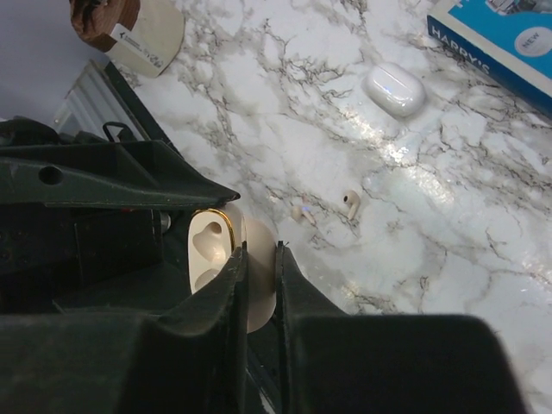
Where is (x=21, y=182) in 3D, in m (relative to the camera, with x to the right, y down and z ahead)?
(-0.110, -0.011, 0.143)

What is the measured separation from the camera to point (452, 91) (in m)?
0.339

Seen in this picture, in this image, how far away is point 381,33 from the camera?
1.249 feet

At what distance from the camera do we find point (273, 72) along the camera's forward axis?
441 mm

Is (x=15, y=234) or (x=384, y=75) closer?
(x=15, y=234)

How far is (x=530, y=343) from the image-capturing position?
0.284 m

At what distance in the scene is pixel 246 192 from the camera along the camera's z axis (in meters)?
0.435

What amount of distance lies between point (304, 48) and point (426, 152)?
20.3 cm

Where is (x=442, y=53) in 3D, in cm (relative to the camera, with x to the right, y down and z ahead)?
(17.0, -16.1, 34.8)

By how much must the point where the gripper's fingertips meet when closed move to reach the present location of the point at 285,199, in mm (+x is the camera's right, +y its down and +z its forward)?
(14, -31, 260)

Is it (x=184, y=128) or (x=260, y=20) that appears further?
(x=184, y=128)

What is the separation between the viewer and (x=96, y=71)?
24.58 inches

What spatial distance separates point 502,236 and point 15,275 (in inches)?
14.23

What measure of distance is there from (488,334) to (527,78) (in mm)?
338

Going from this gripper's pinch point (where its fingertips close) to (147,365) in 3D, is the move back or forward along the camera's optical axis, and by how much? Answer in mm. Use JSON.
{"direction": "back", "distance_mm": 108}

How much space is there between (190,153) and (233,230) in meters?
0.370

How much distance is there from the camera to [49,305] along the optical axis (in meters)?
0.171

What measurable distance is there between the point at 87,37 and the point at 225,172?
259 millimetres

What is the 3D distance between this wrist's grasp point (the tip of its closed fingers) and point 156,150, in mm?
95

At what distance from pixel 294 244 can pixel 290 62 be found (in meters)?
0.232

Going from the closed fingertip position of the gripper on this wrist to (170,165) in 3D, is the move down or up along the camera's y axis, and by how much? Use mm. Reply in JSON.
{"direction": "up", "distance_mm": 44}

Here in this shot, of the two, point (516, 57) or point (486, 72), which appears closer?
point (516, 57)

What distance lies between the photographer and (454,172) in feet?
1.076

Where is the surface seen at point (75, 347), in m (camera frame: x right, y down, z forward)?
(-0.020, 0.013, 0.032)

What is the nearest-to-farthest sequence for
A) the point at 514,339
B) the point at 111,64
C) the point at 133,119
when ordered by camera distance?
1. the point at 514,339
2. the point at 133,119
3. the point at 111,64

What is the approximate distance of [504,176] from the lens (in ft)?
1.012

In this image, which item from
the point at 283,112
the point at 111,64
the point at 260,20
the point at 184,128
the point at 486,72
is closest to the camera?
the point at 486,72
